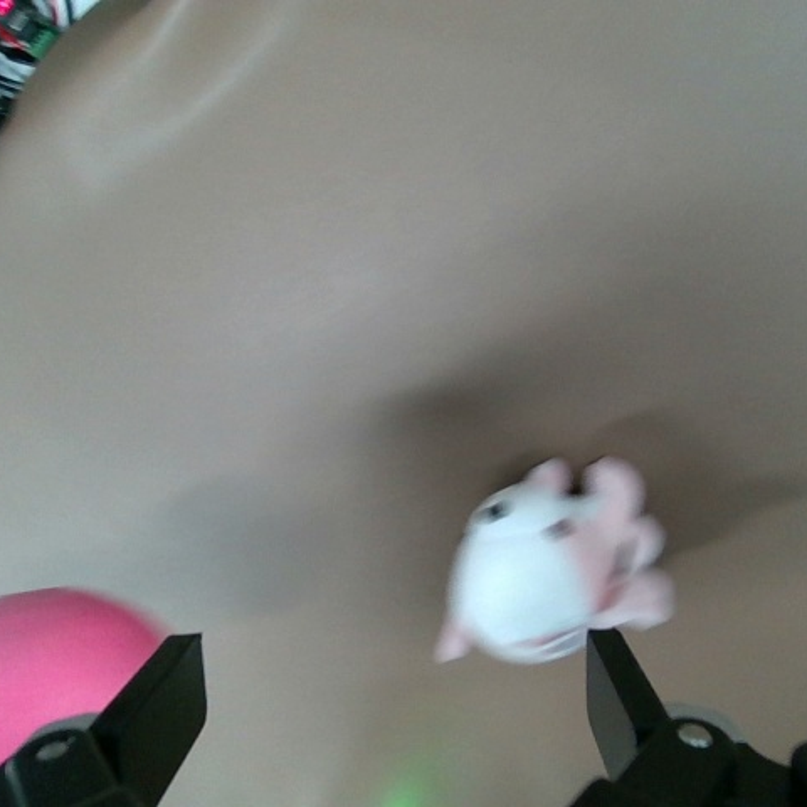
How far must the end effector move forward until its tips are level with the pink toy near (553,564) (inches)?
9.0 in
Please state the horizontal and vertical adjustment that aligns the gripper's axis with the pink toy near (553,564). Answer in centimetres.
8.3 cm to the right, 6.4 cm down
